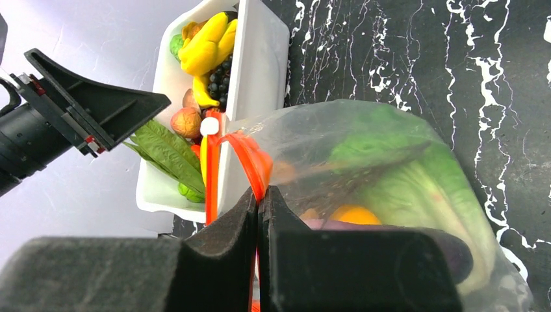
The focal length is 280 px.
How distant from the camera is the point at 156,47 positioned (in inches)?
30.85

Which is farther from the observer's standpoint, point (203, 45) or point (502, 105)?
point (203, 45)

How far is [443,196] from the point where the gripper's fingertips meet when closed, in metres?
0.257

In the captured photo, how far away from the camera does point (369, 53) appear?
434 millimetres

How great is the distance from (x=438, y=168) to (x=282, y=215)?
288 mm

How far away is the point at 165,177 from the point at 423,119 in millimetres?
514

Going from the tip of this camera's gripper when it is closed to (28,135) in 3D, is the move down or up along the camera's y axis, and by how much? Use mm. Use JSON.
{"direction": "up", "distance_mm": 38}

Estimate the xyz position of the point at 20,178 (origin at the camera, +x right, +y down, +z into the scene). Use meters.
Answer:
(-0.240, 0.018, 0.261)

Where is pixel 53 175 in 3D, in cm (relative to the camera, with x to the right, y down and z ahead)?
(-49.7, 3.6, 62.3)

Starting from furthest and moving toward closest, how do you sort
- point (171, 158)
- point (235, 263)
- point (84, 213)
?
point (84, 213) → point (171, 158) → point (235, 263)

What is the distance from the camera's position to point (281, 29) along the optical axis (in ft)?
1.767

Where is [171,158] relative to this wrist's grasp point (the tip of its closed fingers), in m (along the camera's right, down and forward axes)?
(-0.196, -0.018, 0.399)

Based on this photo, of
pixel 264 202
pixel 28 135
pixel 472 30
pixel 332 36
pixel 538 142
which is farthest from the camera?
pixel 332 36

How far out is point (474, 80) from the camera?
1.079 ft

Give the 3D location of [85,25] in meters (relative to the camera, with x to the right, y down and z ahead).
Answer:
(-0.454, -0.318, 0.664)

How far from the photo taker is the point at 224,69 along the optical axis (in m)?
0.558

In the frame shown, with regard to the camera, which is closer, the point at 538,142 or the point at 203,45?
the point at 538,142

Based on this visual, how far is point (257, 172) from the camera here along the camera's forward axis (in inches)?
5.22

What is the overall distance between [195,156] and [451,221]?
17.83 inches

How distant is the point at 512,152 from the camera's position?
293 mm

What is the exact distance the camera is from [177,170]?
0.555m

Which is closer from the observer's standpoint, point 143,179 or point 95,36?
point 143,179

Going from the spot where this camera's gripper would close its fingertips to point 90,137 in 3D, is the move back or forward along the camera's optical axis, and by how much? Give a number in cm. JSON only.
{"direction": "forward", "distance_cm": 11.2}

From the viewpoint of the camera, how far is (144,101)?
290mm

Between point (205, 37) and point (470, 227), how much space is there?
486 millimetres

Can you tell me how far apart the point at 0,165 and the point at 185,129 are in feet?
1.155

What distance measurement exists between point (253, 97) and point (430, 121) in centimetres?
25.9
